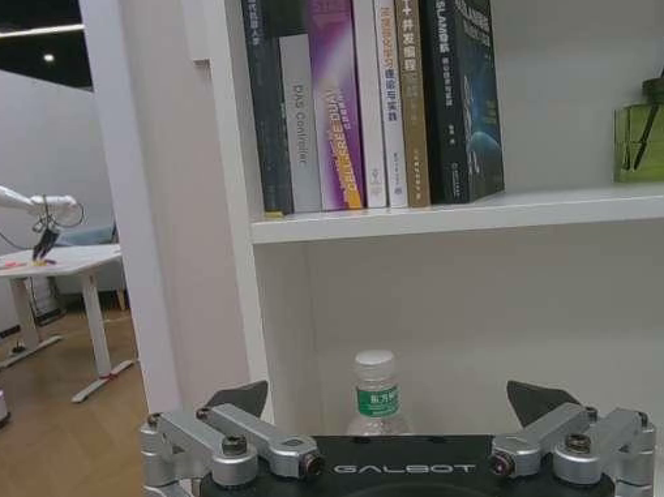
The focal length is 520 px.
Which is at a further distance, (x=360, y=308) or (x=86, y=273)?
(x=86, y=273)

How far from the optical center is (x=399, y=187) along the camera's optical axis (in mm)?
478

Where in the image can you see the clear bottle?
(377,393)

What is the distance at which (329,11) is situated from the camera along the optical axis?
479 mm

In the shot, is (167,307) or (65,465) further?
(65,465)

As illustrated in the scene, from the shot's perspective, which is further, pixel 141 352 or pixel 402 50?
pixel 141 352

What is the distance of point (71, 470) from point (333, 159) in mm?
2207

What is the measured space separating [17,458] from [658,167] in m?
2.658

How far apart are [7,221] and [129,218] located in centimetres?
401.5

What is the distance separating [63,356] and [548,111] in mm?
3785

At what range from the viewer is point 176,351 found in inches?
29.46

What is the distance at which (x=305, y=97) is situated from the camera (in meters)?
0.502

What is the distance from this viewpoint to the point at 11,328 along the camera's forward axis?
4258 mm

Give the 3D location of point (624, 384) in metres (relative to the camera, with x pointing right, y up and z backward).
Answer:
(0.398, -0.185, -0.667)

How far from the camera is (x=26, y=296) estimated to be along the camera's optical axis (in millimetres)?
3724

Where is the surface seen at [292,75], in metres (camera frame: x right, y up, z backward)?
(-0.037, 0.166, -0.504)

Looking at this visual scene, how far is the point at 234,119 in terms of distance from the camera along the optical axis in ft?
1.445

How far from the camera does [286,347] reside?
546 millimetres
